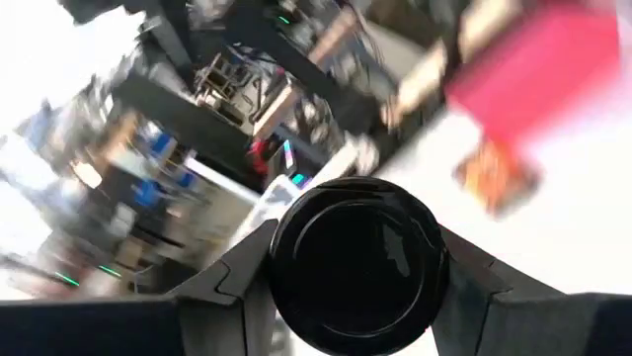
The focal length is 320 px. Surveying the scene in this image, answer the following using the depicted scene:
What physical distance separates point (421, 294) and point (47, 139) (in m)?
4.68

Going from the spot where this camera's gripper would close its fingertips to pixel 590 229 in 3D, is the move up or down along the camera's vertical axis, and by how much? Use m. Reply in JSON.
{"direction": "down", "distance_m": 0.032}

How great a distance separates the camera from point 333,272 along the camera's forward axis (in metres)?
0.08

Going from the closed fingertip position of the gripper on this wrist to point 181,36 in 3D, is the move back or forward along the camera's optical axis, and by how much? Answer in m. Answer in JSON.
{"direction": "forward", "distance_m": 0.169}

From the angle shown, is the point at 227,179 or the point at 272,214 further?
the point at 227,179

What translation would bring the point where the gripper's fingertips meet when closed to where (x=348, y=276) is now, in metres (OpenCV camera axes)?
(-0.002, 0.005, -0.028)

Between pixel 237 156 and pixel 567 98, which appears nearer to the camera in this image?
pixel 567 98

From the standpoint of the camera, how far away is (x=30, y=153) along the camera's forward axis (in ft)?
11.47

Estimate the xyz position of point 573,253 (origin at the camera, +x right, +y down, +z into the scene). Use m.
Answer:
(0.266, 0.076, 0.329)

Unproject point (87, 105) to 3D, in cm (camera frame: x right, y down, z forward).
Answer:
(-262.8, -86.2, 360.3)

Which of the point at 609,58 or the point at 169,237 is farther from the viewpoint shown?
the point at 169,237

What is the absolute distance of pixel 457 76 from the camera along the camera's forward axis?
0.53 metres

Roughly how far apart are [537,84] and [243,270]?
1.519 feet

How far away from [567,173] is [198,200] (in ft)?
15.11

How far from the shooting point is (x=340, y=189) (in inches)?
3.36

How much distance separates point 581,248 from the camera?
1.072 ft

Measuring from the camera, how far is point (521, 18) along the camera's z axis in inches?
18.30

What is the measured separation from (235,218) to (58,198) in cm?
201.5

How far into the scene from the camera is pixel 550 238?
354 mm

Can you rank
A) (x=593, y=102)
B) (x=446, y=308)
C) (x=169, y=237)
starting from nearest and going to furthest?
(x=446, y=308)
(x=593, y=102)
(x=169, y=237)

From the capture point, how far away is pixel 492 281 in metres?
0.07

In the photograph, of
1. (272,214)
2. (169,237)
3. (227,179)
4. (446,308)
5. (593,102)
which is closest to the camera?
(446,308)

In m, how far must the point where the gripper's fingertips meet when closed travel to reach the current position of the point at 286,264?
0.03

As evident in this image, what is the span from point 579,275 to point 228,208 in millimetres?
4365

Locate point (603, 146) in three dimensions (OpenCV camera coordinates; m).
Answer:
(0.323, -0.039, 0.358)

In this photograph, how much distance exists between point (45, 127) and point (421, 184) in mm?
4402

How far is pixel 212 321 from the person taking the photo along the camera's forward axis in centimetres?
5.4
